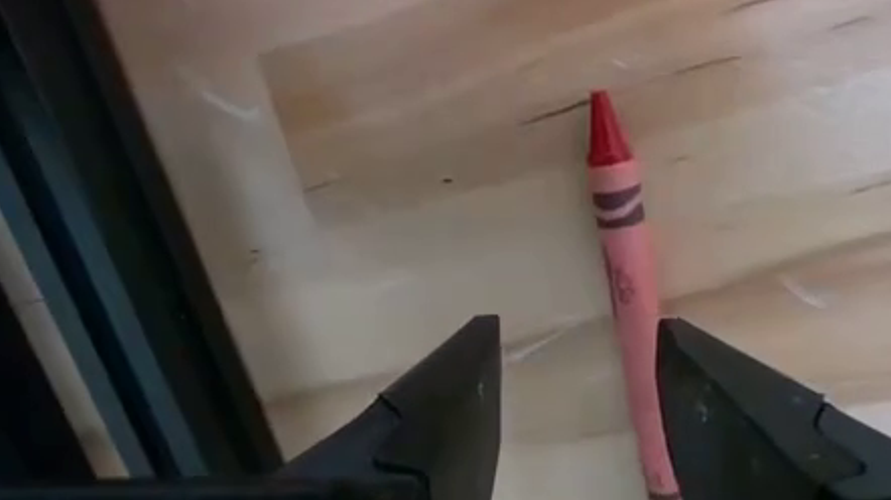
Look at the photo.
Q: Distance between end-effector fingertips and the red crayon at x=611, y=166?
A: I'd put it at 0.032 meters.
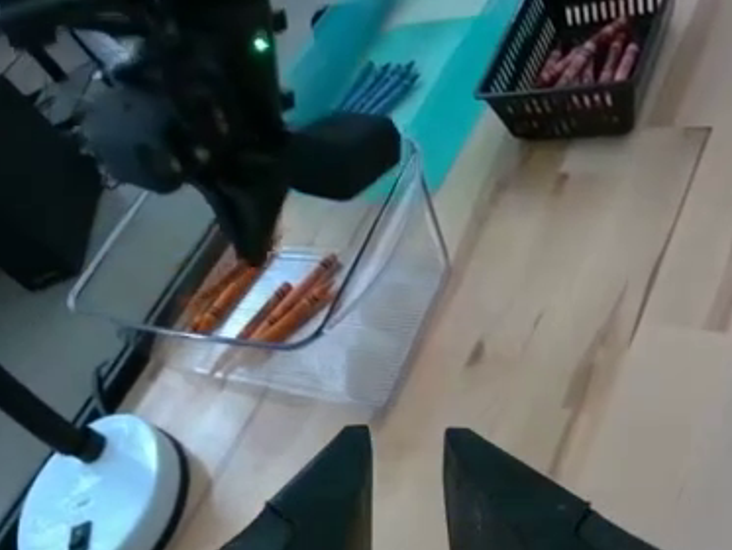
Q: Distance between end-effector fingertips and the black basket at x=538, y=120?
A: I'd put it at 0.404 meters.
